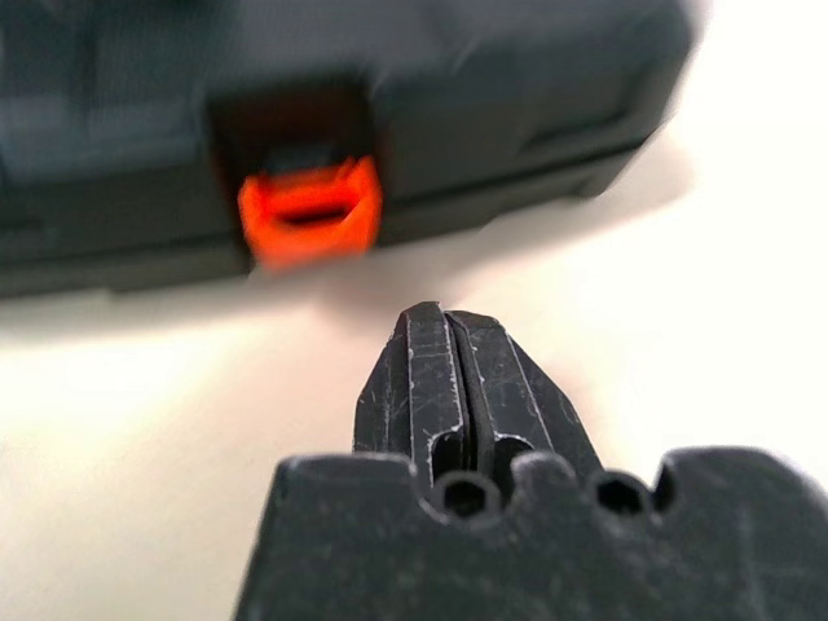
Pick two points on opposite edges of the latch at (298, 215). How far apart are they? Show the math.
Real span ≈ 3.2 cm
Edge pixels: (241, 227), (380, 200)
Span in pixels = √((380 - 241)² + (227 - 200)²) = 142 px
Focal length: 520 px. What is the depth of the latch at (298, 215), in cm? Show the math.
Depth = focal length · real span / span in pixels = 520 · 3.2 / 142 = 11.7 cm
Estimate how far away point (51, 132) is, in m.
0.097
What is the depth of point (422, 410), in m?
0.065
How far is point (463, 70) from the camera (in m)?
0.103
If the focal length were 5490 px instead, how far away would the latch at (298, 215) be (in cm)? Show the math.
Depth = focal length · real span / span in pixels = 5490 · 3.2 / 142 = 123.7 cm
